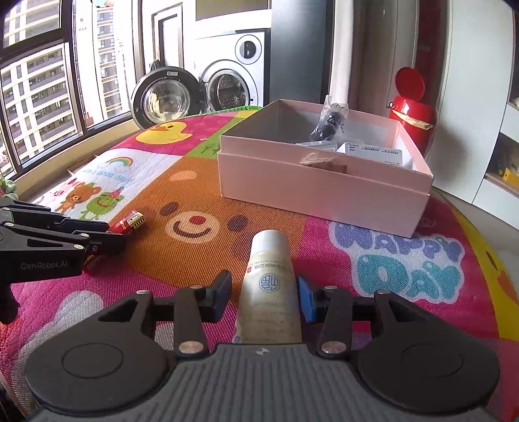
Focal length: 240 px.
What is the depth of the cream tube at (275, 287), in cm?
12.7
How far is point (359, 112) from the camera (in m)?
0.323
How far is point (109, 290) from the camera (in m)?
0.156
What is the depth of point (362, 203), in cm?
20.2
